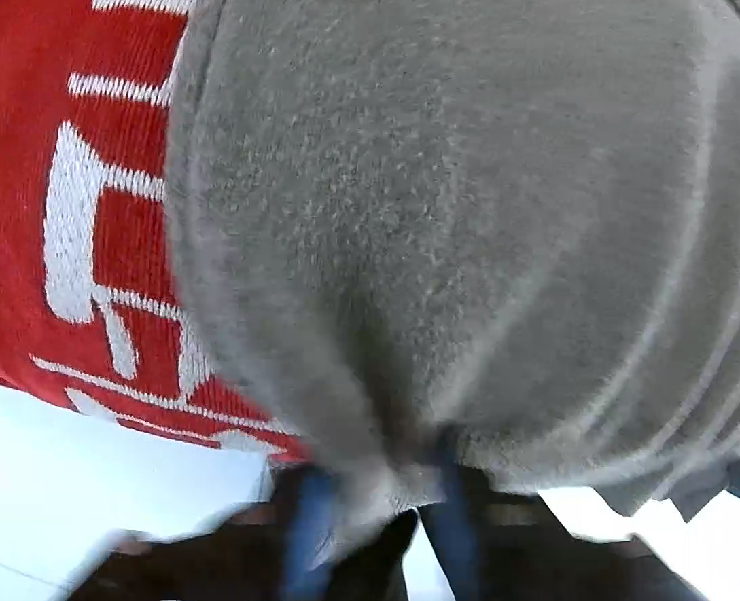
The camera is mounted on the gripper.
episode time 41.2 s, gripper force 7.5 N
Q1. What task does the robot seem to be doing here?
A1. It seems to be gripping and handling a piece of cloth.

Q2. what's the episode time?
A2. 41.2 s

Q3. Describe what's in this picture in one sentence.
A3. A close-up of soft grey fabric bunched up at a dark, blurry gripper, with a red fabric piece with white stitched designs beside it and a pale surface behind.

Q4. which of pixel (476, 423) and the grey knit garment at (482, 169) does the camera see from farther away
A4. Pixel (476, 423).

